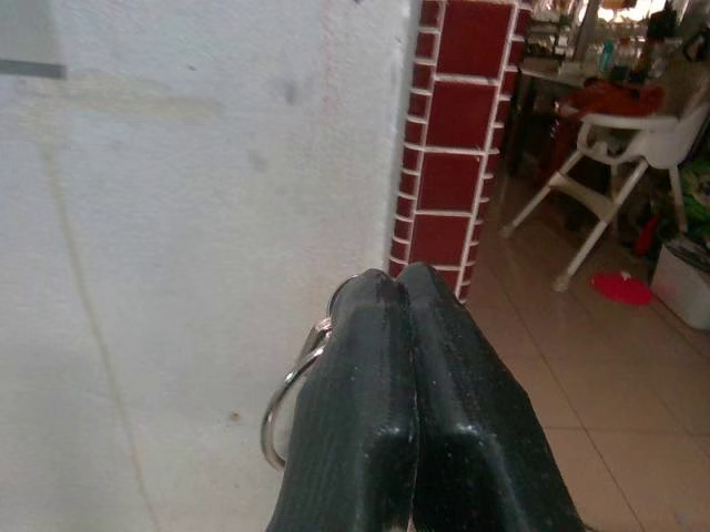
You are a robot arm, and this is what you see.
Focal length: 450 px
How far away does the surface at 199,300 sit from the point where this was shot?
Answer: about 46.8cm
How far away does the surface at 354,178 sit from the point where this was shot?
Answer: about 40.5cm
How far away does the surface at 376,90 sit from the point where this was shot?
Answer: about 37.0cm
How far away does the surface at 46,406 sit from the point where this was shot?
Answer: about 54.2cm
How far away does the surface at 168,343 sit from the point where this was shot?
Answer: about 49.4cm
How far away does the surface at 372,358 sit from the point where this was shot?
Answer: about 6.5cm
